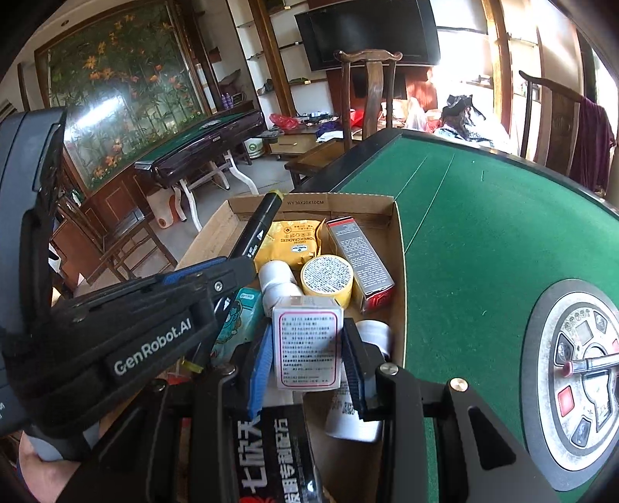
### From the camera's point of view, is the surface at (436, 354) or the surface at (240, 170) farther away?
surface at (240, 170)

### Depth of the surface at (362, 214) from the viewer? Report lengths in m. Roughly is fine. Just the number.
0.25

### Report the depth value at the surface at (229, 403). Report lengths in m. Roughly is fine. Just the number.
0.06

